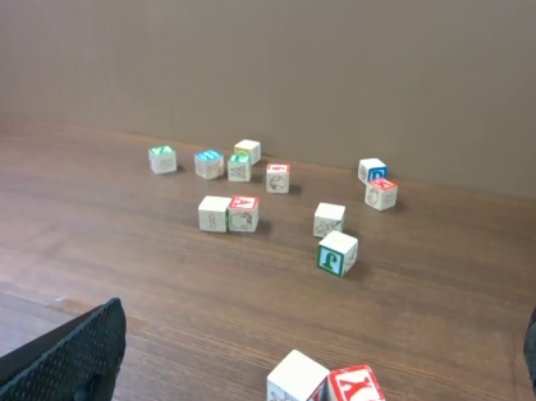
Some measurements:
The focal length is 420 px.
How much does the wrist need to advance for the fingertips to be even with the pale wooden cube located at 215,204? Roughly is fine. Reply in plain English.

For the fingertips to be even with the pale wooden cube located at 215,204, the arm must advance 331 millimeters.

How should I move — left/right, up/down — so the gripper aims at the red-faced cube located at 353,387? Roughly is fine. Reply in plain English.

The end effector points straight at the red-faced cube located at 353,387 after shifting 17 millimeters right and 161 millimeters down.

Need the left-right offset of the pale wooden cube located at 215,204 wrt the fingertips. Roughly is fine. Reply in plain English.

The lateral move that lines the hand up with the pale wooden cube located at 215,204 is 125 millimeters left.

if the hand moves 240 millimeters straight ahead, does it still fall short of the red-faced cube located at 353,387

no

